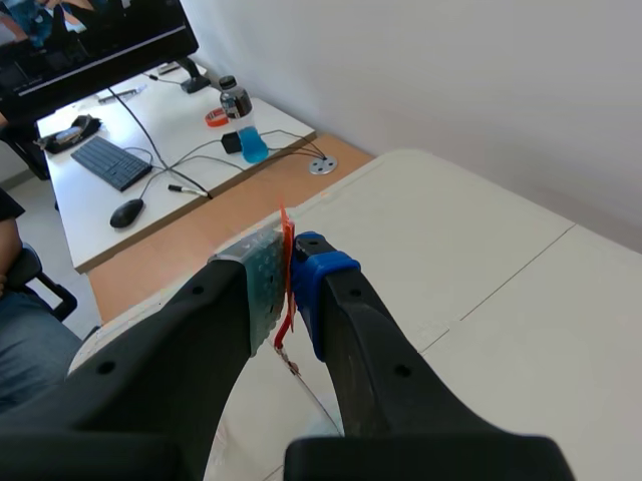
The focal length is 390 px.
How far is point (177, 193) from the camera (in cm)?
101.5
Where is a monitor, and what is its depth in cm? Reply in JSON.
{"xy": [65, 49], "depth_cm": 110.1}
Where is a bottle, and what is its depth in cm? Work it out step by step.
Location: (235, 99)
Endpoints: (227, 77), (257, 163)
Apparent size = √((257 − 227)² + (163 − 77)²) = 91 px
Actual size ≈ 22.4 cm
Distance = focal length × actual size ÷ apparent size = 390 × 22.4 ÷ 91 = 96.0 cm
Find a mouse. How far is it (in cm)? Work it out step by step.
Location: (125, 214)
Endpoints: (113, 227), (140, 199)
Apparent size = √((140 − 113)² + (227 − 199)²) = 39 px
Actual size ≈ 9.8 cm
Distance = focal length × actual size ÷ apparent size = 390 × 9.8 ÷ 39 = 98.0 cm
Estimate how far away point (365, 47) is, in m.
0.767
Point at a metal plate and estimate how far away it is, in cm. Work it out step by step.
Location: (319, 165)
Endpoints: (309, 168), (337, 163)
Apparent size = √((337 − 309)² + (168 − 163)²) = 28 px
Actual size ≈ 7.2 cm
Distance = focal length × actual size ÷ apparent size = 390 × 7.2 ÷ 28 = 100.3 cm
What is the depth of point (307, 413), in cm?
35.0
